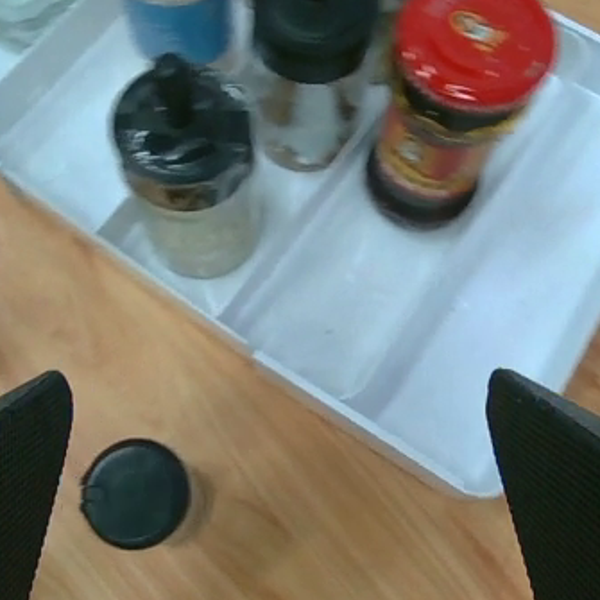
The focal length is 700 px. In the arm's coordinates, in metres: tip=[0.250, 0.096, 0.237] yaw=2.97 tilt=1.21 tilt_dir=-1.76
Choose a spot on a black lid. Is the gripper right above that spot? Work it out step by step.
Black lid: pixel (135, 489)
Going straight down, the gripper lands at: (259, 490)
Error right in the image ≈ -0.048 m
Error up in the image ≈ -0.009 m
Image right, in the arm's axes = (cos(yaw), sin(yaw)) = (cos(2.97), sin(2.97)) = (-0.985, 0.171)
Image up, in the arm's axes = (-sin(yaw), cos(yaw)) = (-0.171, -0.985)
Move = error right × image right + error up × image up = -0.048 × (-0.985, 0.171) + (-0.009) × (-0.171, -0.985) = (0.049, 0.001) m
New position = tip + move = (0.250, 0.096) + (0.049, 0.001) = (0.299, 0.097) m
Length of the move = √(0.049² + 0.001²) = 0.049 m
Lined up (within 0.02 m)? 0.049 ≥ 0.02, so no
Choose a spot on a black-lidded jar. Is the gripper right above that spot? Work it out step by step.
Black-lidded jar: pixel (181, 122)
Going straight down, the gripper lands at: (259, 490)
Error right in the image ≈ -0.036 m
Error up in the image ≈ 0.138 m
Image right, in the arm's axes = (cos(yaw), sin(yaw)) = (cos(2.97), sin(2.97)) = (-0.985, 0.171)
Image up, in the arm's axes = (-sin(yaw), cos(yaw)) = (-0.171, -0.985)
Move = error right × image right + error up × image up = -0.036 × (-0.985, 0.171) + 0.138 × (-0.171, -0.985) = (0.012, -0.142) m
New position = tip + move = (0.250, 0.096) + (0.012, -0.142) = (0.262, -0.046) m
Length of the move = √(0.012² + (-0.142)²) = 0.143 m
Lined up (within 0.02 m)? 0.143 ≥ 0.02, so no
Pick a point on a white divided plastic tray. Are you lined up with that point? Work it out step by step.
White divided plastic tray: pixel (382, 319)
Going straight down, the gripper lands at: (259, 490)
Error right in the image ≈ 0.066 m
Error up in the image ≈ 0.091 m
Image right, in the arm's axes = (cos(yaw), sin(yaw)) = (cos(2.97), sin(2.97)) = (-0.985, 0.171)
Image up, in the arm's axes = (-sin(yaw), cos(yaw)) = (-0.171, -0.985)
Move = error right × image right + error up × image up = 0.066 × (-0.985, 0.171) + 0.091 × (-0.171, -0.985) = (-0.081, -0.078) m
New position = tip + move = (0.250, 0.096) + (-0.081, -0.078) = (0.169, 0.018) m
Length of the move = √((-0.081)² + (-0.078)²) = 0.112 m
Lined up (within 0.02 m)? 0.112 ≥ 0.02, so no
